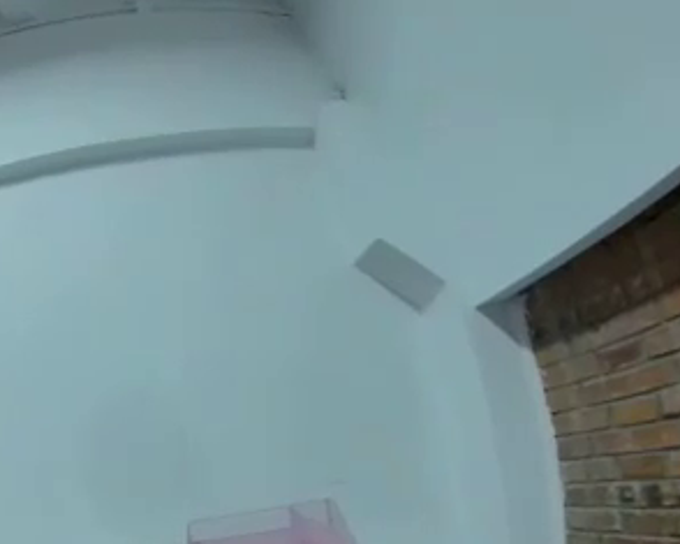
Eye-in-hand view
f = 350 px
depth from camera for the point at <174, 202>
[cm] Return JSON.

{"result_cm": 97.0}

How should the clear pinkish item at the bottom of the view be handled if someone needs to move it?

Gently, without squeezing it hard

Give me the range from the camera to the point at <271, 542>. [cm] Return JSON.

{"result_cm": 57.6}

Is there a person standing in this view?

No, there is nobody in view.

For my depth test, please say which of the point at <216, 144> and the point at <260, 519> is the farther object. Return JSON.

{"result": "point at <216, 144>"}

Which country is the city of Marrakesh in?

Marrakesh is in Morocco.

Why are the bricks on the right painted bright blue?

The bricks aren't blue; they are brown and tan.

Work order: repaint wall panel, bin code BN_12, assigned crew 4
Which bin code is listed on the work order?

BN_12

Which is further into the scene, the point at <470, 193> or the point at <151, 461>? Return JSON.

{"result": "point at <470, 193>"}

